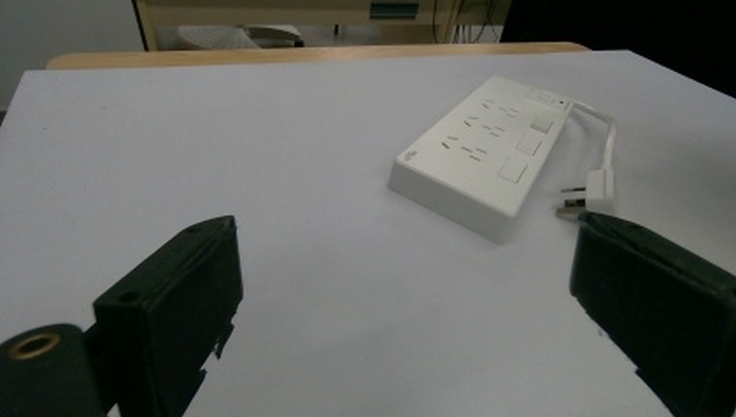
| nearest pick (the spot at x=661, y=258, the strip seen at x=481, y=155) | The spot at x=661, y=258 |
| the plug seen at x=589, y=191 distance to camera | 10 inches |
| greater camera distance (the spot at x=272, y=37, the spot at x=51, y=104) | The spot at x=272, y=37 |
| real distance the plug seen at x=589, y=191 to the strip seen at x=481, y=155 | 3 inches |
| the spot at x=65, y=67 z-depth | 15 inches |
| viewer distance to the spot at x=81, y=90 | 12 inches |
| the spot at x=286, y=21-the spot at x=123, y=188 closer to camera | The spot at x=123, y=188 |
